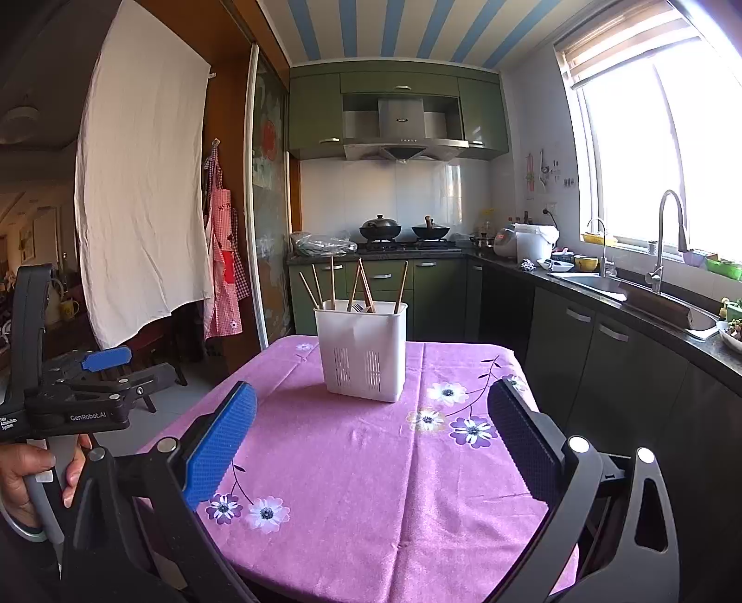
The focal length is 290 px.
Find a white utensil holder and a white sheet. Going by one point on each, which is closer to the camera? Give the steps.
White utensil holder: at (361, 348), depth ≈ 44.6 cm
White sheet: at (137, 178), depth ≈ 77.4 cm
Comparison: 44.6 < 77.4
Answer: white utensil holder
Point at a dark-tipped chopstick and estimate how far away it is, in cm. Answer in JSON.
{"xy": [398, 308], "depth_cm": 44.2}
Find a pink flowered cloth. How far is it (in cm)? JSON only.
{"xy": [343, 499], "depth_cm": 27.4}
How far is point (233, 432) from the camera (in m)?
0.092
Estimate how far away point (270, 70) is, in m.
1.323
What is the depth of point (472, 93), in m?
1.741
